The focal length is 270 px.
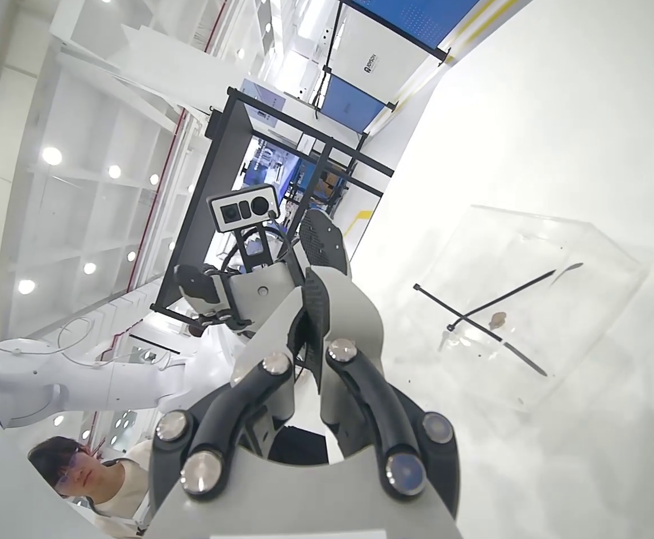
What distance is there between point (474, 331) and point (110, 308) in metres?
4.213

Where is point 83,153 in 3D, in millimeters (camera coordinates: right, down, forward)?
(-2267, -1072, 2419)

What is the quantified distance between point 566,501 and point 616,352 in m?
0.074

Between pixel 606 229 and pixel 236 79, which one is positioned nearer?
pixel 606 229

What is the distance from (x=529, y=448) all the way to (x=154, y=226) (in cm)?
434.4

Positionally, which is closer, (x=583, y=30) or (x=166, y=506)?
(x=166, y=506)

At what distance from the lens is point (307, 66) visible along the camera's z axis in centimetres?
462.8

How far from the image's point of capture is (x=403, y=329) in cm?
31.2

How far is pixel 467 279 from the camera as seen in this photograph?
246 millimetres

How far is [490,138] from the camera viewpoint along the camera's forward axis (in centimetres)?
29.7

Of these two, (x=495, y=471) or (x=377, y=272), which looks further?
(x=377, y=272)

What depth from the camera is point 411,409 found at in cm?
7.7

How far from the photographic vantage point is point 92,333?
123.68 inches

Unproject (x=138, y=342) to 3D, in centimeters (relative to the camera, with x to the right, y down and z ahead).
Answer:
(-277.6, 110.9, 395.2)

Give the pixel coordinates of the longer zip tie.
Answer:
(434,299)

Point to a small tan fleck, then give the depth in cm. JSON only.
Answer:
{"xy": [497, 317], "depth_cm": 20.2}

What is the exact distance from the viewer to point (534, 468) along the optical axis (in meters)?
0.140

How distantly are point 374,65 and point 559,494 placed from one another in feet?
10.670

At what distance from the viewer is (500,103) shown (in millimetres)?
301
